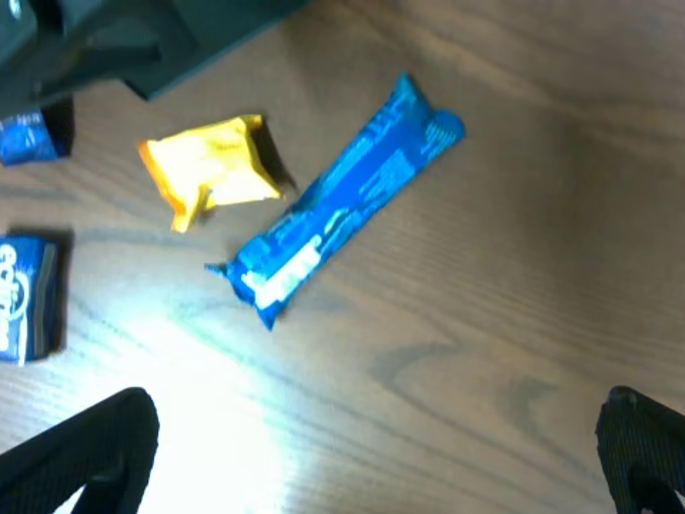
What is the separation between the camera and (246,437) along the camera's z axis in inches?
12.45

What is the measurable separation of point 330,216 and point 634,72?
256 mm

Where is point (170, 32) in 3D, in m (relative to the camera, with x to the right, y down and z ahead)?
(-0.052, -0.068, 0.143)

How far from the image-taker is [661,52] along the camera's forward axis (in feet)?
1.08

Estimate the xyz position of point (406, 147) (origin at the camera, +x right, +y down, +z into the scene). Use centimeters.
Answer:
(3.9, -6.7, 28.1)

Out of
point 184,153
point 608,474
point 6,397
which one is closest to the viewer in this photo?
point 608,474

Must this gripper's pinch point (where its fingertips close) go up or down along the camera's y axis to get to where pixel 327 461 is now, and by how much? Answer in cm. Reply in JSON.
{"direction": "down", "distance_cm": 10.5}

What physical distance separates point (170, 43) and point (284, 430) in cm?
24.9

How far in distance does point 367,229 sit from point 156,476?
0.22 meters

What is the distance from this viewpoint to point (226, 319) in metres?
0.32

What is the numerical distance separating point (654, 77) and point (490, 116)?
0.13m

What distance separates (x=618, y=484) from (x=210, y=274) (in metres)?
0.28

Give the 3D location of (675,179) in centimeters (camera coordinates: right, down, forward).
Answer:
(24.8, -5.8, 32.7)

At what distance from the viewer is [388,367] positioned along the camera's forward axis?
319 mm

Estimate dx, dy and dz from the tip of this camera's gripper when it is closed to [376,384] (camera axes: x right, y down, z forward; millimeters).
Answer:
(18, 54, 224)

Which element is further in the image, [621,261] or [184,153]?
[621,261]

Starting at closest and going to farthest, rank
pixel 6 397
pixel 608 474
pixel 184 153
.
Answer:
1. pixel 608 474
2. pixel 184 153
3. pixel 6 397

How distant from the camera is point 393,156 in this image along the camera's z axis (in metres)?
0.28

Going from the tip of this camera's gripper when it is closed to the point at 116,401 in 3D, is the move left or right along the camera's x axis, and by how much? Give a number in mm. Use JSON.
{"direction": "left", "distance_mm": 47}

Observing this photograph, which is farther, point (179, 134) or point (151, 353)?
point (151, 353)

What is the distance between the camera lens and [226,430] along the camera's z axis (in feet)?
1.04

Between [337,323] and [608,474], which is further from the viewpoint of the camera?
[337,323]

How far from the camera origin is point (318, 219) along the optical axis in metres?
0.28

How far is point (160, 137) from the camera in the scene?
321mm

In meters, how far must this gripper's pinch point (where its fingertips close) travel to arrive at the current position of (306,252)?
0.19

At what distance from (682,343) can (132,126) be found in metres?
0.42

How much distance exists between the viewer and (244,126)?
29.5 cm
